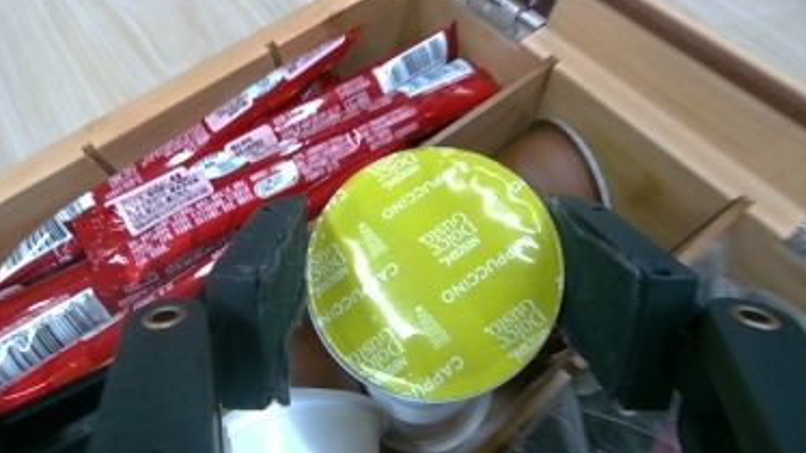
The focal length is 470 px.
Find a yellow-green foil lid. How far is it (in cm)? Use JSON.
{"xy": [434, 262], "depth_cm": 8.4}
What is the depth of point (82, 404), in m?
0.061
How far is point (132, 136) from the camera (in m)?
0.155
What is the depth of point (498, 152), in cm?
17.1
